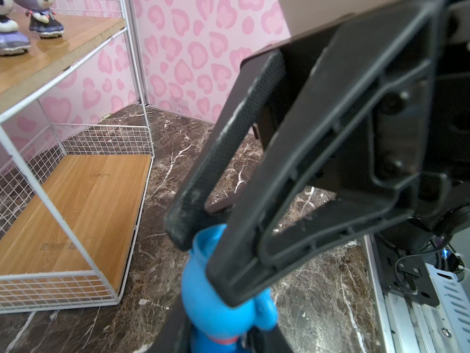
Query: Which fits the blank to make this true, closer to or farther from: 'the blue toy seen at (221, 322) is ___ the camera than the purple toy seen at (45, 25)'? Format: JSON
Result: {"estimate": "closer to"}
Query: If you covered the half of the photo that doesn't show the purple toy seen at (45, 25), which half would stay visible, left or right? Format: JSON
Result: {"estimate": "left"}
Query: Is pulling the blue toy seen at (221, 322) to the right in the photo a way to move it away from the purple toy seen at (45, 25)? Format: JSON
Result: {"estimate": "yes"}
Query: Treating the image as a 2D array with row 0 at the bottom, is the blue toy seen at (221, 322) in a lower-numbered row than the purple toy seen at (45, 25)? Format: JSON
Result: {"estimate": "yes"}
